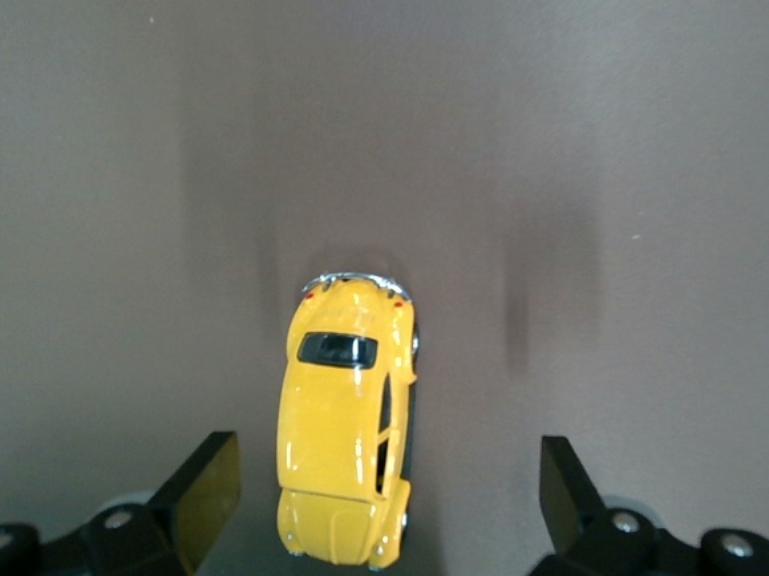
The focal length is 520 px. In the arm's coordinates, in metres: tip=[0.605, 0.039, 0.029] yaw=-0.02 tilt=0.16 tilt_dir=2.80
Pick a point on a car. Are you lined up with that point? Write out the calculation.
Car: pixel (345, 438)
Where the gripper would land: (399, 435)
Gap right in the picture ~ -0.015 m
Gap up in the picture ~ 0.004 m
Picture right, in the arm's axes = (cos(yaw), sin(yaw)) = (cos(-0.02), sin(-0.02)) = (1.000, -0.020)
Picture up, in the arm's axes = (-sin(yaw), cos(yaw)) = (0.020, 1.000)
Move = gap right * picture right + gap up * picture up = -0.015 * (1.000, -0.020) + 0.004 * (0.020, 1.000) = (-0.015, 0.004) m
Target = tip + move = (0.605, 0.039) + (-0.015, 0.004) = (0.590, 0.043) m
Length of the move = sqrt((-0.015)**2 + 0.004**2) = 0.016 m
Lined up (within 0.02 m)? 0.016 < 0.02, so yes
